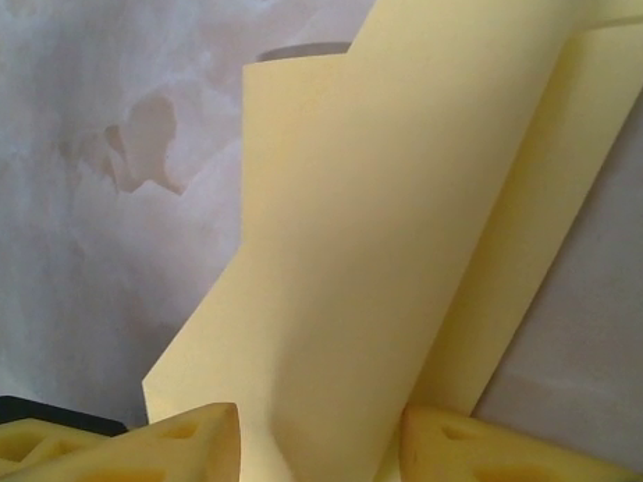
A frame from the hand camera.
Fingers up or down in cam image for the curled sheet at (407, 205):
up
hand lateral shift for the curled sheet at (407, 205):
right by 0.5 inches
